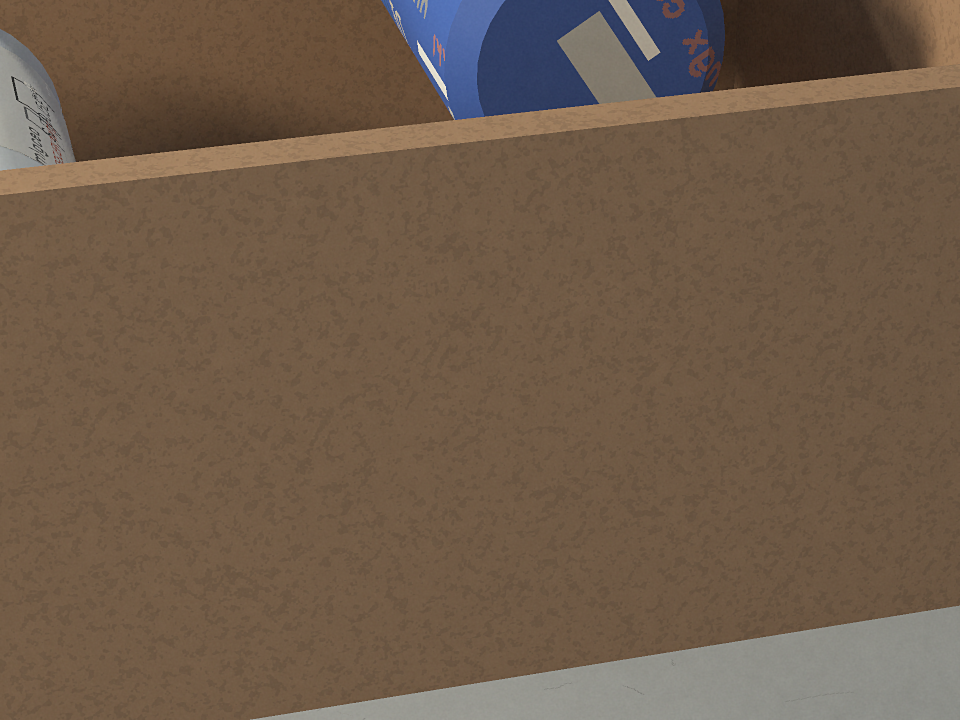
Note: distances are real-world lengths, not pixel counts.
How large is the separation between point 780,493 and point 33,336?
15.6 centimetres

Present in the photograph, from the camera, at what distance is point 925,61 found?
607 mm

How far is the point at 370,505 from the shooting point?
48.5 centimetres

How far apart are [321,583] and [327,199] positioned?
0.270 ft

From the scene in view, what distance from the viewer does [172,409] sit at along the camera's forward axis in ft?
1.525

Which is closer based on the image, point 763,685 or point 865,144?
point 865,144

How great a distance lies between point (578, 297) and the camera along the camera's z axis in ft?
1.560

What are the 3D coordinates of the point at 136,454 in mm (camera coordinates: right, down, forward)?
(-64, 18, 467)

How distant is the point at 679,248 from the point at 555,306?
0.086 ft

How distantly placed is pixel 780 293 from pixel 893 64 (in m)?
0.159

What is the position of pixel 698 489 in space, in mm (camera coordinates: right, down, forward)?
(44, 26, 503)

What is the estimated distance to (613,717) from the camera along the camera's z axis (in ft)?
1.643

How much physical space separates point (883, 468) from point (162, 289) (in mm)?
156

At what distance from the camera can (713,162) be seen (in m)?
0.470

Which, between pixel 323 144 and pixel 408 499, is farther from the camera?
pixel 408 499

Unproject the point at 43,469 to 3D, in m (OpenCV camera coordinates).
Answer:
(-0.081, 0.020, 0.464)

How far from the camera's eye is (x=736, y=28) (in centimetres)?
73.8

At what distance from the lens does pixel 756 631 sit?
524 mm

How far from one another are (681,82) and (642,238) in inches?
4.19

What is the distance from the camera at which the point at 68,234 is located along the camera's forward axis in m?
0.443

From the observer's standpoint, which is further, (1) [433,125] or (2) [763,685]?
(2) [763,685]
